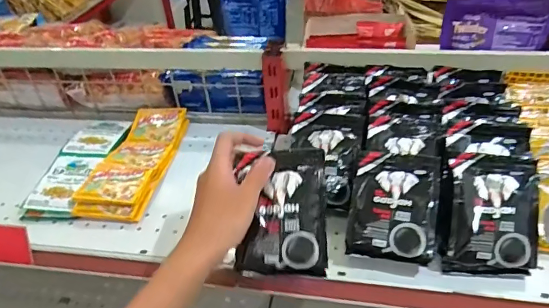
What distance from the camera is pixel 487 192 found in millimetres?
462

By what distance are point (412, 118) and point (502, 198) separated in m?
0.14

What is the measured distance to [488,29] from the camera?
2.101 ft

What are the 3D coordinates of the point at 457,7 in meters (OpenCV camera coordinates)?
(0.276, -0.221, 0.645)

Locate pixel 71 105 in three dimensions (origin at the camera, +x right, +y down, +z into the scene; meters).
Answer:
(-0.382, -0.091, 0.804)

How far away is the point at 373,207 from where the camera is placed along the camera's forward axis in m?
0.48

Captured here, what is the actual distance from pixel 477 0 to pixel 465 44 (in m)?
0.06

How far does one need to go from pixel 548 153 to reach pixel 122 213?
0.55 m

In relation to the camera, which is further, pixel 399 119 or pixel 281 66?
pixel 281 66

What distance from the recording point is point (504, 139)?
1.630 feet

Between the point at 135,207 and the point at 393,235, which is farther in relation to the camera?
the point at 135,207

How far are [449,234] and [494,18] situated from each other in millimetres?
360

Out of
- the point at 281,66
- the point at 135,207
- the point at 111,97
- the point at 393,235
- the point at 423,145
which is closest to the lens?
the point at 393,235

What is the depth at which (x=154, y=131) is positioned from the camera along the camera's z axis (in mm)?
717

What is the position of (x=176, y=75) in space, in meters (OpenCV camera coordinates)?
(-0.163, -0.132, 0.713)

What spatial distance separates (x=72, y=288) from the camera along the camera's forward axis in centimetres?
75.1

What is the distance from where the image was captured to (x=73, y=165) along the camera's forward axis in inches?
25.56

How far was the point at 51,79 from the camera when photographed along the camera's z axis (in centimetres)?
78.5

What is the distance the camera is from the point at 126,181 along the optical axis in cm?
58.7

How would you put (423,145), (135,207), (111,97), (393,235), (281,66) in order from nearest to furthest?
(393,235) < (423,145) < (135,207) < (281,66) < (111,97)

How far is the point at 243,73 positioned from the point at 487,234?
42.6 centimetres

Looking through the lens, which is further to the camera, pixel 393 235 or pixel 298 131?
pixel 298 131

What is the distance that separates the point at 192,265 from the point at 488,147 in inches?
14.23
